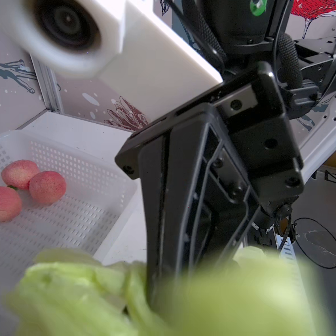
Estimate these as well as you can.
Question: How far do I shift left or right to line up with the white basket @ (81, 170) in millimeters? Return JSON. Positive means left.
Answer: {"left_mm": 254}

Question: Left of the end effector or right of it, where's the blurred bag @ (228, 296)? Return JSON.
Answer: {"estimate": "right"}

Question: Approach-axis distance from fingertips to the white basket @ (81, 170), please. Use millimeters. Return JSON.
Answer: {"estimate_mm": 327}

